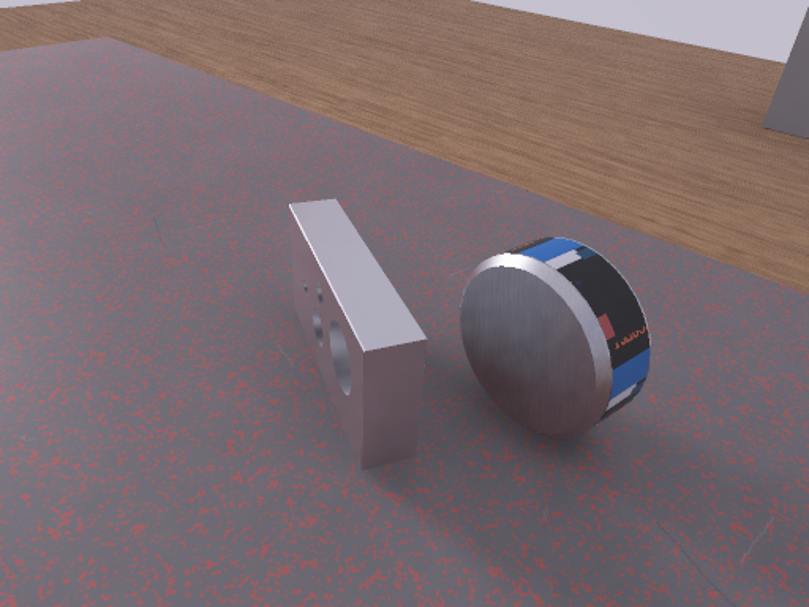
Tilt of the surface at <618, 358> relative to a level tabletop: 65 deg
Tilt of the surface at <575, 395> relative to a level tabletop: 90 deg
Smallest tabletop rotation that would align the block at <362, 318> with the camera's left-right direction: 69 deg
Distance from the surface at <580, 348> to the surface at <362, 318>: 8.5 centimeters
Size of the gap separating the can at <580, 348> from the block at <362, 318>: 3.7 centimeters
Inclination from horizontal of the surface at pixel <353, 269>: 0 deg
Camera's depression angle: 35 deg
